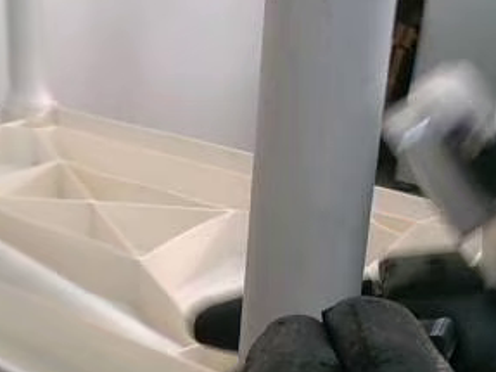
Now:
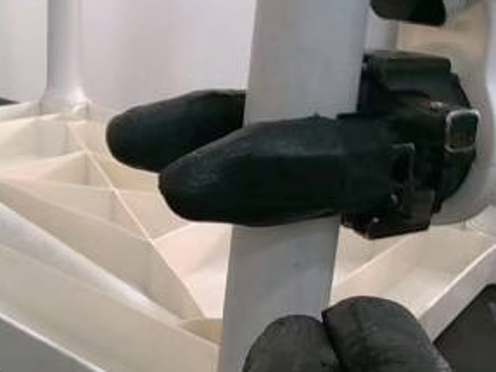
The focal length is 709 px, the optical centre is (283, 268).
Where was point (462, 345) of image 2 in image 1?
hidden
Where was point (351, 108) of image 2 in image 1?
moved
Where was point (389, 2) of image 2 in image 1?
moved
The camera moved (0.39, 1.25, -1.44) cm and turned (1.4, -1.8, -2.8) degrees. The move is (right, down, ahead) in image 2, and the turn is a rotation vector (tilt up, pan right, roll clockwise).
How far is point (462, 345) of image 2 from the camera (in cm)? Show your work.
Same point in image 1: hidden, so can't triangulate
Depth ≈ 42.0 cm
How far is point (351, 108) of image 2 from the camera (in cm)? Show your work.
Same point in image 1: it moved, so can't triangulate
Depth ≈ 19.4 cm
